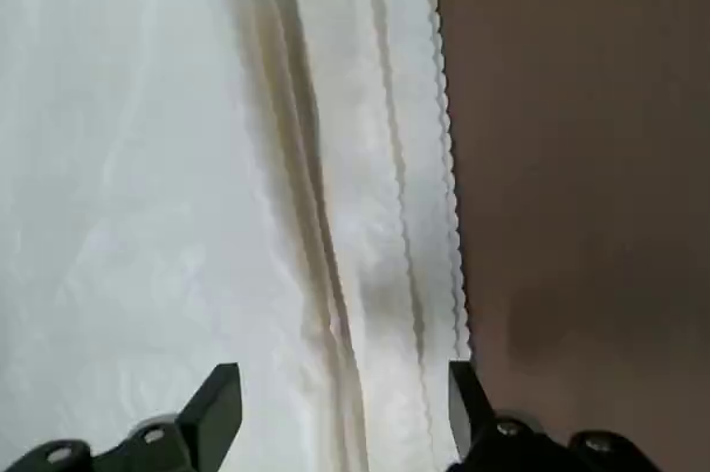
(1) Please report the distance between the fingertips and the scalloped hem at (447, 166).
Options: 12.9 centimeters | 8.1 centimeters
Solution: 8.1 centimeters
